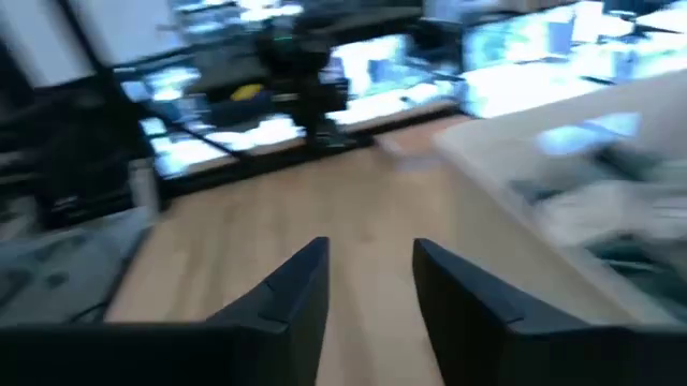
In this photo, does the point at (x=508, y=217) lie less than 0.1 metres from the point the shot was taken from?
No.
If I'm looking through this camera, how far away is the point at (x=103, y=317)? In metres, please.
0.498 metres.
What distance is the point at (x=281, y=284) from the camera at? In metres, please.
0.072 metres.
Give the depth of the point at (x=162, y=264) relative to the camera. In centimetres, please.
58.2 centimetres.
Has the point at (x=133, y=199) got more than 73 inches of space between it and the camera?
No.
